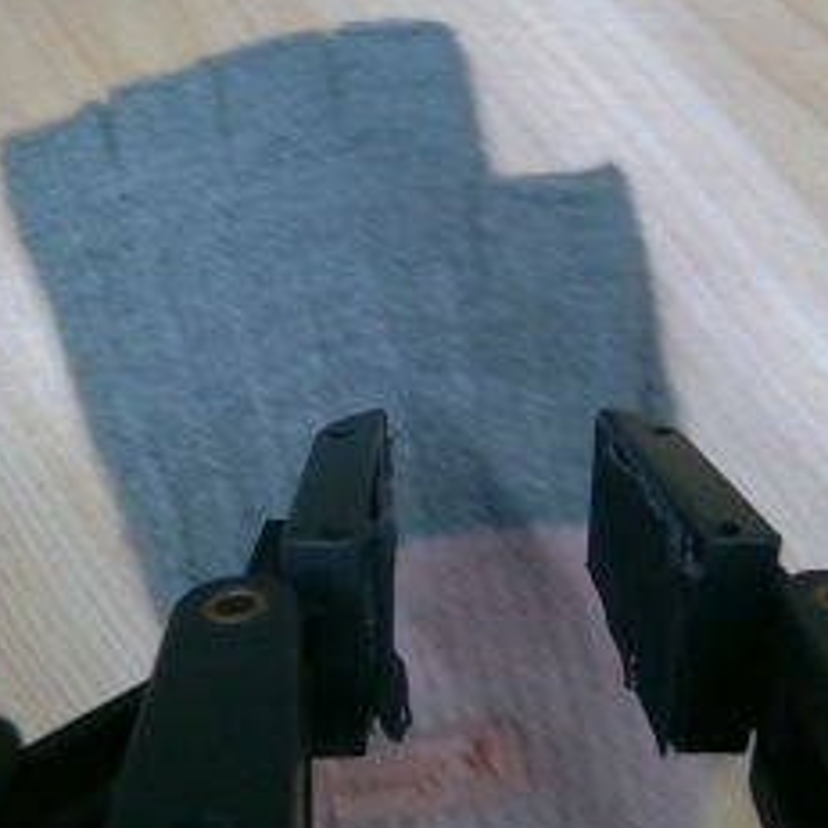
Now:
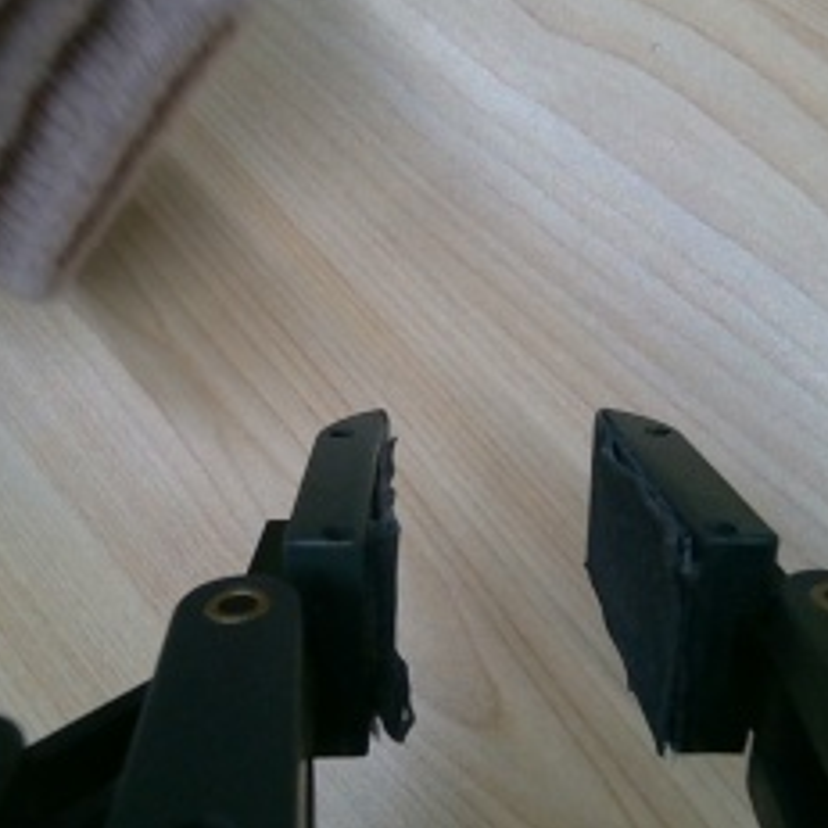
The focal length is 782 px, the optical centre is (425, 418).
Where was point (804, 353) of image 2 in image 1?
out of view
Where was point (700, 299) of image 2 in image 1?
out of view
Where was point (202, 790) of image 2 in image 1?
on the gripper
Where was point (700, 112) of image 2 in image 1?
out of view
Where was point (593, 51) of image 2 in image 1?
out of view
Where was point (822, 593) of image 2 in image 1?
on the gripper
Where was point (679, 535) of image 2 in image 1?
on the gripper
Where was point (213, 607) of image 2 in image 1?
on the gripper
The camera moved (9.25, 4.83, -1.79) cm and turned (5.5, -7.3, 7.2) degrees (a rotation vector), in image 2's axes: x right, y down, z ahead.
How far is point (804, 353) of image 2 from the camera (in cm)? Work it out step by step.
Same point in image 1: out of view, so can't triangulate
Depth ~ 15.0 cm
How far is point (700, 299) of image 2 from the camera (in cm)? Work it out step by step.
Same point in image 1: out of view, so can't triangulate
Depth ~ 15.4 cm
